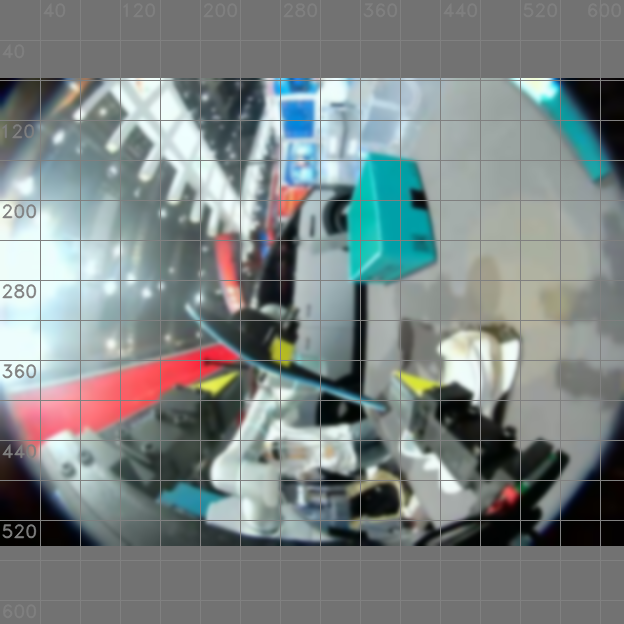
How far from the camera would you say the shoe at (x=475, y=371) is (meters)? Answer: The z-distance from the camera to the shoe at (x=475, y=371) is 0.18 m.
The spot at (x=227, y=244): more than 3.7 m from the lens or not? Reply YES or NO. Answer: YES.
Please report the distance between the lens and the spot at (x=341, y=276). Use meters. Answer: The spot at (x=341, y=276) has a depth from the camera of 2.76 m.
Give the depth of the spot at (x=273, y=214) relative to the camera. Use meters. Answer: Seen from the camera, the spot at (x=273, y=214) lies at a depth of 7.09 m.
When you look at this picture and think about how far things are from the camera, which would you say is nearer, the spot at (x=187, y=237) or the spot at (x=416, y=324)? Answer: Depth-wise, of the spot at (x=187, y=237) and the spot at (x=416, y=324), the nearer is the spot at (x=416, y=324).
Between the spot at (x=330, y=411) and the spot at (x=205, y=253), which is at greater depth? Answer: Measured from the camera, the farther of the spot at (x=330, y=411) and the spot at (x=205, y=253) is the spot at (x=205, y=253).
